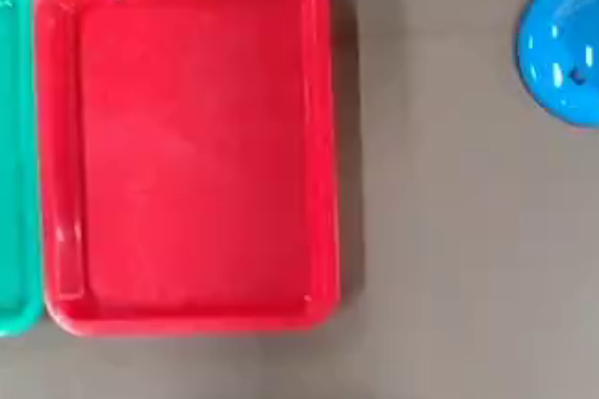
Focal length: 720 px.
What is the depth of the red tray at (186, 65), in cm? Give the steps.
True span ≈ 26.0 cm
Opposite edges: (41, 148), (332, 137)
Span in the image = √((332 − 41)² + (148 − 137)²) = 291 px
Depth = focal length × true span ÷ span in the image = 720 × 26.0 ÷ 291 = 64.3 cm
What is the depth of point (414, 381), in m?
0.649
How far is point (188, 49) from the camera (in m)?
0.655
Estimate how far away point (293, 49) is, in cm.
64.7
